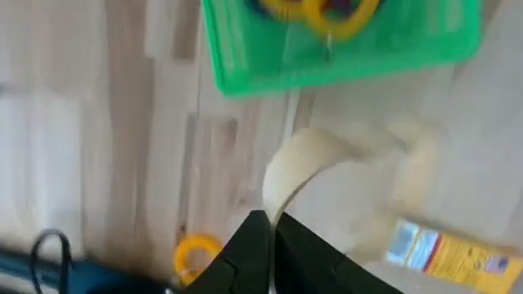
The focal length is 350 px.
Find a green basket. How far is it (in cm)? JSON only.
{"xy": [421, 33], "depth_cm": 24.0}
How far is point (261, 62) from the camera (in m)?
0.270
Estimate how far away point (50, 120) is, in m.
0.325
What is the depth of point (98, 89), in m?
0.307
